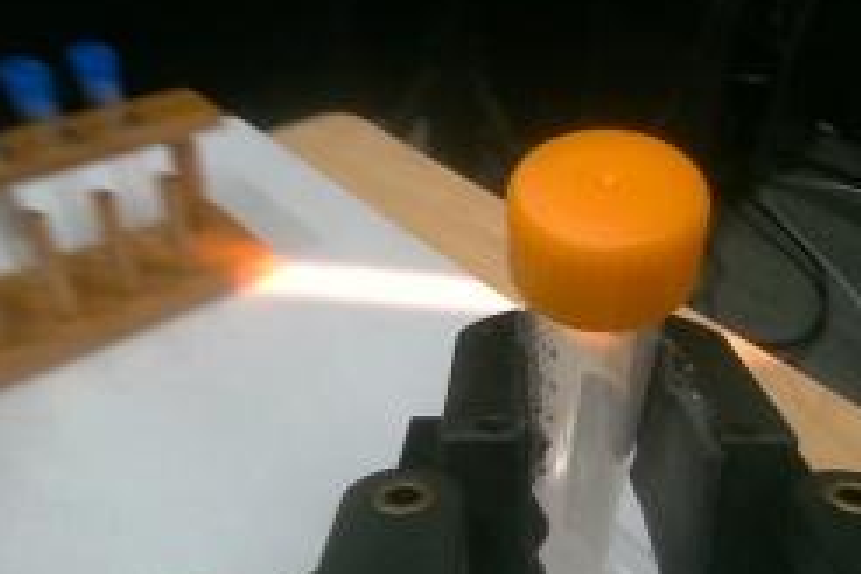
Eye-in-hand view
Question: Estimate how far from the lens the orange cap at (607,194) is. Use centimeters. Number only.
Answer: 6

